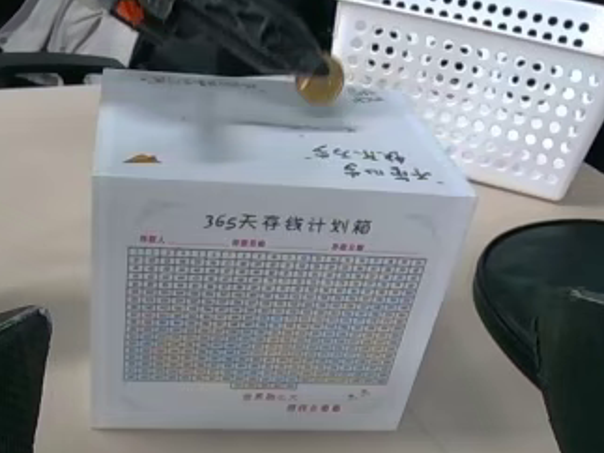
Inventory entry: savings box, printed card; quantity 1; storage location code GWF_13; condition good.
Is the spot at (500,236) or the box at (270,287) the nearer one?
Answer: the box at (270,287)
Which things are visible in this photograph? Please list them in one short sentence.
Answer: The photograph shows a printed savings box, a coin, a perforated plastic basket, a tabletop and dark gripper parts.
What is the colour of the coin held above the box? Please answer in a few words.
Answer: Gold or brassy yellow
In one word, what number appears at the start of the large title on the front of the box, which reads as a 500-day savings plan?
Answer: 365
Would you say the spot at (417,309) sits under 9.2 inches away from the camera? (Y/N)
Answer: N
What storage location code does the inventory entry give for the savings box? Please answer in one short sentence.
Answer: The storage location code for the savings box is GWF_13.
